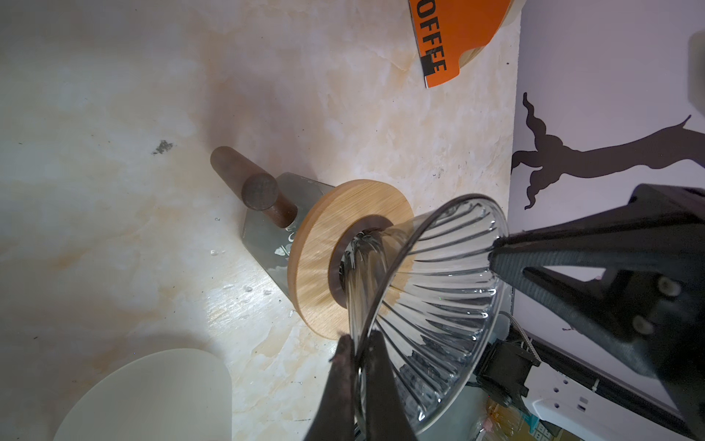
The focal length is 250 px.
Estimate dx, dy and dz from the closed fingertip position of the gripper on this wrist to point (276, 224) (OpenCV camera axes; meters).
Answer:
(-0.049, -0.043, 0.059)

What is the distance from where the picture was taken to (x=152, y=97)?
0.528ft

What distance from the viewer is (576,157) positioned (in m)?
0.505

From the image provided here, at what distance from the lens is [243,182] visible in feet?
0.391

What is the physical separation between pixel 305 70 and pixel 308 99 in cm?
2.2

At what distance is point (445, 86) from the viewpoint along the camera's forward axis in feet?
1.131

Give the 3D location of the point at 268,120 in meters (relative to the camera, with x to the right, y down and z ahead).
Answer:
(-0.074, -0.071, 0.208)

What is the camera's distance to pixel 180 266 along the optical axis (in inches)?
7.45

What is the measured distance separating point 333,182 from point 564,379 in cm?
43.7

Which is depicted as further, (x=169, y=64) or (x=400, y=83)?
(x=400, y=83)

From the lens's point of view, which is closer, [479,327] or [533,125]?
[479,327]

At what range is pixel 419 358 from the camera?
154mm

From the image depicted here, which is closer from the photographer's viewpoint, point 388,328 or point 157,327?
point 388,328

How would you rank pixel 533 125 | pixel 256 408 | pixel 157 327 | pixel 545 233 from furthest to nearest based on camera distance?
pixel 533 125 → pixel 256 408 → pixel 157 327 → pixel 545 233

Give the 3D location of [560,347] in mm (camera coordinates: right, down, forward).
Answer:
(565, 357, 680)

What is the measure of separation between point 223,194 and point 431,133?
27.2 centimetres

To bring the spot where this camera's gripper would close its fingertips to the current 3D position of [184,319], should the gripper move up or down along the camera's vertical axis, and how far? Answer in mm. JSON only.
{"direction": "down", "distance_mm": 32}

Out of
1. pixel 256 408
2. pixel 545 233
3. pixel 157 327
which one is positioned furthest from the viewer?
pixel 256 408

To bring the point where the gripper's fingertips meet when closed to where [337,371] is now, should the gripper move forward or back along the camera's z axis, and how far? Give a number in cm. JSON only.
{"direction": "back", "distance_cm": 2.2}

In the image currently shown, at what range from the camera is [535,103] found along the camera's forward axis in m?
0.526

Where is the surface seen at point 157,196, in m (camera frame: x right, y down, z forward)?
(-0.139, -0.009, 0.173)

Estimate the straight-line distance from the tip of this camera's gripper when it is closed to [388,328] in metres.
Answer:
0.079

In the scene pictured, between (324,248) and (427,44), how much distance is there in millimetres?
270

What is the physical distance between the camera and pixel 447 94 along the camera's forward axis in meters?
0.350

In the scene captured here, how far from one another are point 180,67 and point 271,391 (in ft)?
0.958

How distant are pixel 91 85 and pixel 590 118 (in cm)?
69.0

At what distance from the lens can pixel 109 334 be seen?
6.75 inches
